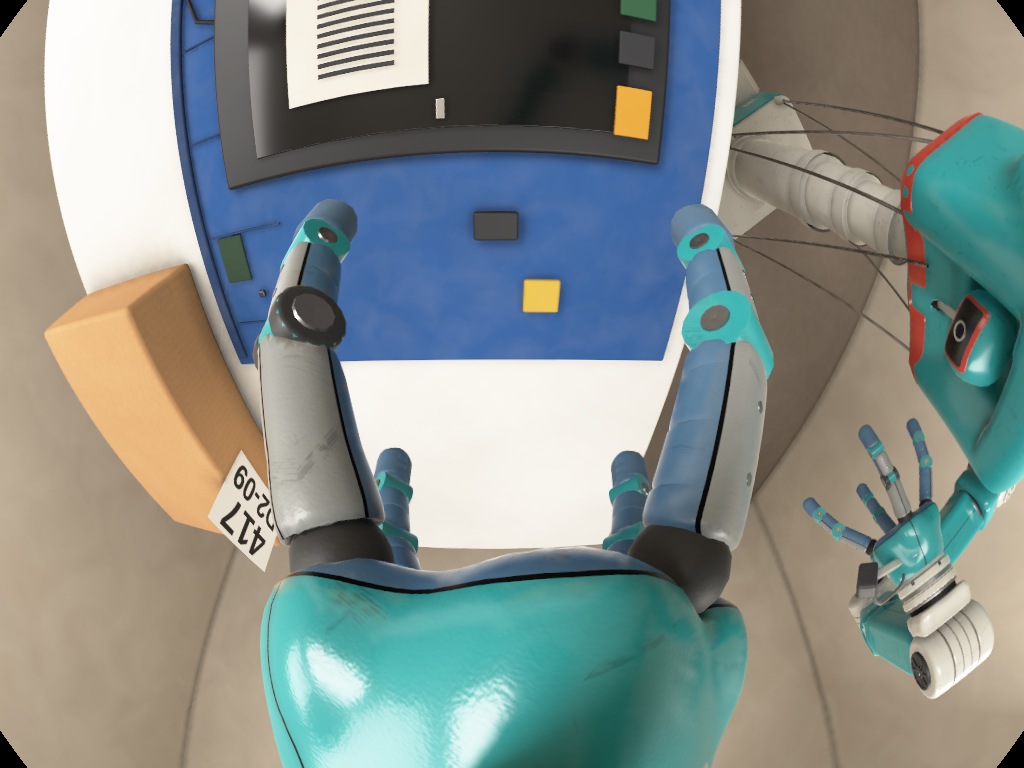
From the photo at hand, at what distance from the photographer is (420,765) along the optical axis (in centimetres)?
2.0

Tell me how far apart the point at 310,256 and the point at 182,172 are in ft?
1.480

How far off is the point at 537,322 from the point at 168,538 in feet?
6.928

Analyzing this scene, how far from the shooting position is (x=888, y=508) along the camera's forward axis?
100.4 centimetres

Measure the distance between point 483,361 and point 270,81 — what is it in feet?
1.353

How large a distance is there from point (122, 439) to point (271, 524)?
1.053 ft

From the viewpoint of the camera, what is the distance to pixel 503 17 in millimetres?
210

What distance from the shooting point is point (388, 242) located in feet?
1.175

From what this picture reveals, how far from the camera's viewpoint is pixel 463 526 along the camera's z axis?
72.5 cm

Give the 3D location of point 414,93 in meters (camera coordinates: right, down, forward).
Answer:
(-0.087, -0.259, 0.254)

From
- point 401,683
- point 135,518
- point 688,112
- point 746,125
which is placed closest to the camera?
point 401,683

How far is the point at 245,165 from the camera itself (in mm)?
274

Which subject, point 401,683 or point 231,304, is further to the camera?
point 231,304

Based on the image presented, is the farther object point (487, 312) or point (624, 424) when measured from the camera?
point (624, 424)

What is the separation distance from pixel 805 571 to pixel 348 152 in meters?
2.574

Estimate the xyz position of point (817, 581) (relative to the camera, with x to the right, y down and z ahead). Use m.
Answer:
(1.706, 1.103, 1.374)

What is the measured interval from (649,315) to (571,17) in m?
0.338

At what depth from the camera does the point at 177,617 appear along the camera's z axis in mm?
1093

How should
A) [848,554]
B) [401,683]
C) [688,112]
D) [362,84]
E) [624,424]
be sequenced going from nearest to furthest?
[401,683] → [362,84] → [688,112] → [624,424] → [848,554]

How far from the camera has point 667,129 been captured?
0.285 meters

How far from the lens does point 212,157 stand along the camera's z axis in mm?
266

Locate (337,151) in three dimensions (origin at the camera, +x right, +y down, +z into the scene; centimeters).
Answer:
(-16.8, -22.4, 28.3)

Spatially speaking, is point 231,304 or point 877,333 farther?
point 877,333
